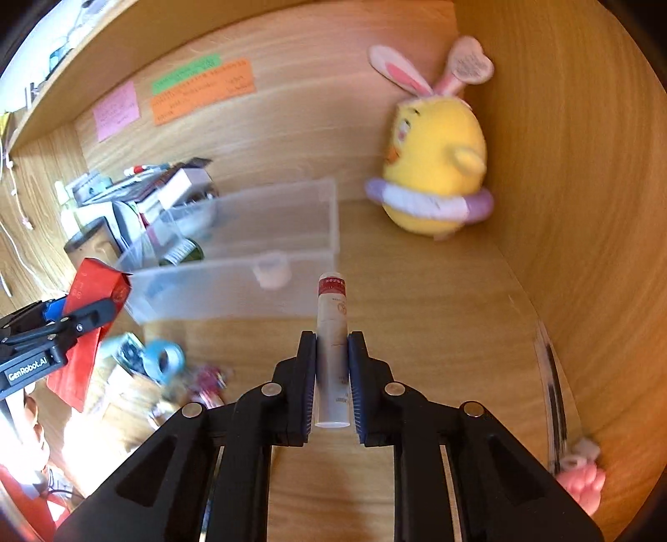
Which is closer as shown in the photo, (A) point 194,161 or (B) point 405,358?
(B) point 405,358

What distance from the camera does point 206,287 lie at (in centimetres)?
21.7

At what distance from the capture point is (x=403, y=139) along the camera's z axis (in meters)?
0.250

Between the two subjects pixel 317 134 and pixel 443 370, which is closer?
pixel 443 370

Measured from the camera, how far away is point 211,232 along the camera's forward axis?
0.355 metres

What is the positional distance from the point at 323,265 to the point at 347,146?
26.2cm

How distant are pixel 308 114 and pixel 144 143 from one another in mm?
330

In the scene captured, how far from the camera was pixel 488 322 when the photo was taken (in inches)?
7.96

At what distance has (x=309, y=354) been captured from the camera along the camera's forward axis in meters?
0.097

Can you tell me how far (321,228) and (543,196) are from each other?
276 mm

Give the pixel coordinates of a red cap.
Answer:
[332, 285]

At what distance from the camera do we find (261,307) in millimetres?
235

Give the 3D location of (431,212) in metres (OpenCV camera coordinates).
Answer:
(0.099, -0.062, 0.230)

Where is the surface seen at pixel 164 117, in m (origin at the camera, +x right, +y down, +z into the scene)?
(-0.295, -0.287, 0.328)

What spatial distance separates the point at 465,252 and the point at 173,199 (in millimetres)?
437

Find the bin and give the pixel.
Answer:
(292, 292)

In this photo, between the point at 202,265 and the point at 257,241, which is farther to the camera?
the point at 257,241

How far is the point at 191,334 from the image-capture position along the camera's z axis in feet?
0.786

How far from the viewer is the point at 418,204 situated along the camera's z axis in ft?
0.768
